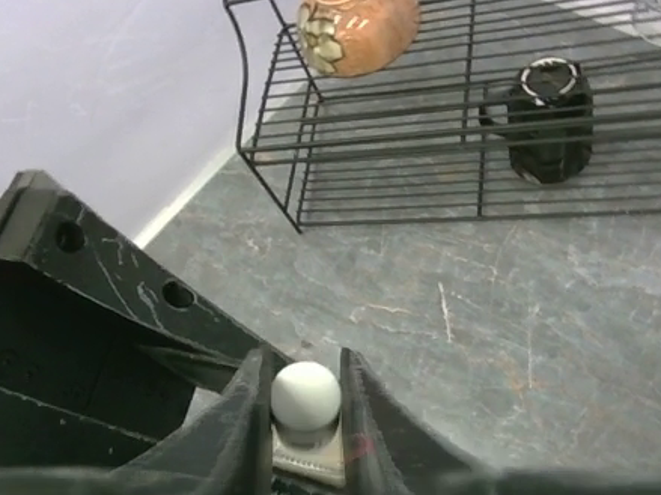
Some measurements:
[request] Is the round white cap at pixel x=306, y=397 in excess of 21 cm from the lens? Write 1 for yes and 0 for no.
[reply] 0
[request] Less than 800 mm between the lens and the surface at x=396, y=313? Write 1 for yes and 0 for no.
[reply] 1
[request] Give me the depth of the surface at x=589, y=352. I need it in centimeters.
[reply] 55.2
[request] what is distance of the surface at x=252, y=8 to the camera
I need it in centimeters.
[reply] 79.6
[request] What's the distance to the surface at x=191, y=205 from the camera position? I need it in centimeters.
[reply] 80.0
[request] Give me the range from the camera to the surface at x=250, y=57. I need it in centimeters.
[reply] 83.5
